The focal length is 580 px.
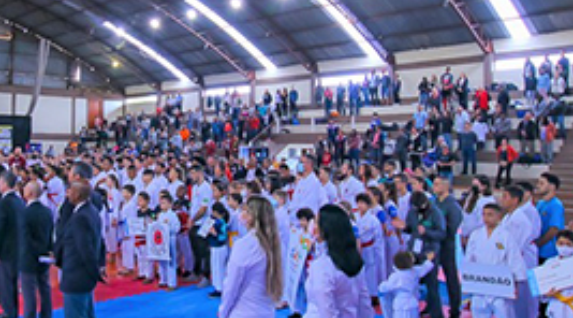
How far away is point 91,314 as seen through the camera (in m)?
5.43

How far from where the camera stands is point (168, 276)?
364 inches

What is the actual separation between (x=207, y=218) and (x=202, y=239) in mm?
873

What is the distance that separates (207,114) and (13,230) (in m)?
22.2

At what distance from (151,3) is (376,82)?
11658 millimetres

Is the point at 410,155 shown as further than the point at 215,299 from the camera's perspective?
Yes

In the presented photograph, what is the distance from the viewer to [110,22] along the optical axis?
3137 cm

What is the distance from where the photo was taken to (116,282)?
31.3ft

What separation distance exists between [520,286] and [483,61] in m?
20.3

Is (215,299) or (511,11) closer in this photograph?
(215,299)

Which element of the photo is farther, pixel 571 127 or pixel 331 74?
pixel 331 74

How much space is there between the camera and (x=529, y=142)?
19455 mm

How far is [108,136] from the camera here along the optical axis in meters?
33.2

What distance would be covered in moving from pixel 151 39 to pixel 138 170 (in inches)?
881

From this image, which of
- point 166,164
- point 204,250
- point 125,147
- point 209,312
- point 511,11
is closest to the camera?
point 209,312

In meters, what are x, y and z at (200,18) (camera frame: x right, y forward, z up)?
(-4.52, 29.54, 7.19)

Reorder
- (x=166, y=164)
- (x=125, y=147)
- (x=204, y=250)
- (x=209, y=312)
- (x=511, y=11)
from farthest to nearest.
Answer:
(x=125, y=147), (x=511, y=11), (x=166, y=164), (x=204, y=250), (x=209, y=312)

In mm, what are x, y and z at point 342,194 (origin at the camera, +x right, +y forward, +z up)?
(968, 11279, -673)

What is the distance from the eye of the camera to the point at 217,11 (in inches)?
1120

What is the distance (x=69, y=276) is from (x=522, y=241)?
15.6 feet

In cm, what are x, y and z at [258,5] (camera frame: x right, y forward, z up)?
(-146, 2745, 716)

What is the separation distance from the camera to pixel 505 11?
24525 mm

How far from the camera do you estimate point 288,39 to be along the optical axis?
2962 cm
